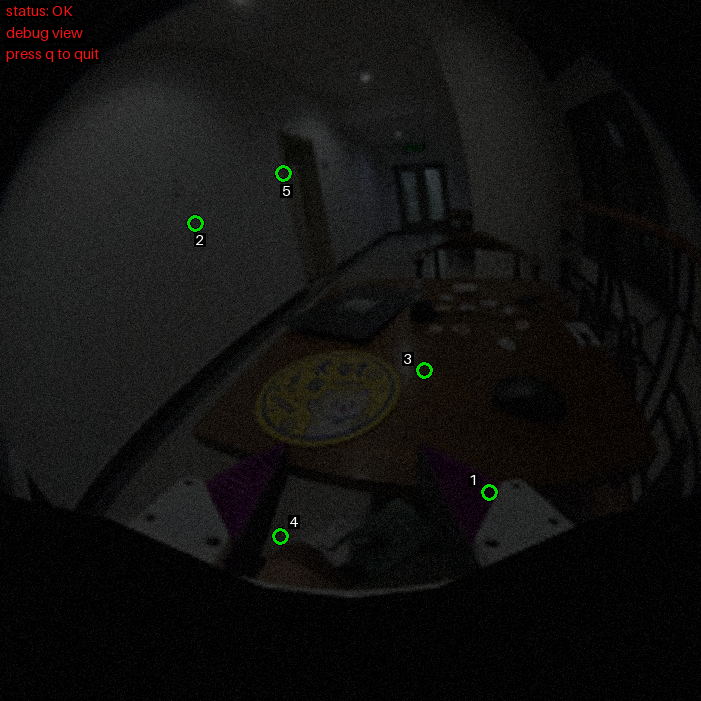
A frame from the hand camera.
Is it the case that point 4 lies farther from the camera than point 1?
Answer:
Yes.
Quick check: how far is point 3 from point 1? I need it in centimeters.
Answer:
About 33.5 cm apart.
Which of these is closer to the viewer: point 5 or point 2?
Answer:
Point 2 is closer to the camera.
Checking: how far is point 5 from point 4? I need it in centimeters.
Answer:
roughly 315.8 cm
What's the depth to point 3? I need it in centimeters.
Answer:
It's 41.9 cm away.
